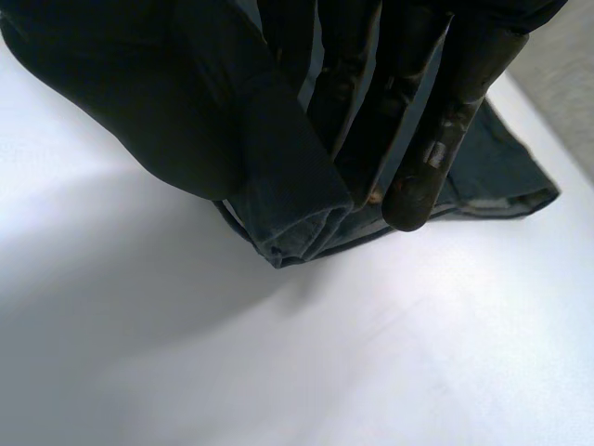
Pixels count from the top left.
Verify: the spot at pixel (438, 340) has smaller depth from the camera than the spot at pixel (572, 174).

Yes

What's farther from the viewpoint: the spot at pixel (573, 146) or the spot at pixel (152, 297)?

The spot at pixel (573, 146)

camera to the spot at pixel (301, 266) longer than camera to the spot at pixel (42, 282)?

Yes

The spot at pixel (561, 111) — depth (millimeters)? A rough figure will do.

572 mm

If I drew a straight line from the spot at pixel (301, 266) to the spot at pixel (438, 340), how long would it be (millimeters)? A rough figure will do.

93 mm

Find the real distance, not the image one, between the spot at pixel (42, 282) and the spot at pixel (152, 297). Report lengths in millimeters. A rough figure will do.

39 mm

Find the real distance, not the image one, between the spot at pixel (572, 174) and the spot at pixel (561, 111). Report lengths in millimeters. A rough figure will do.

106 mm

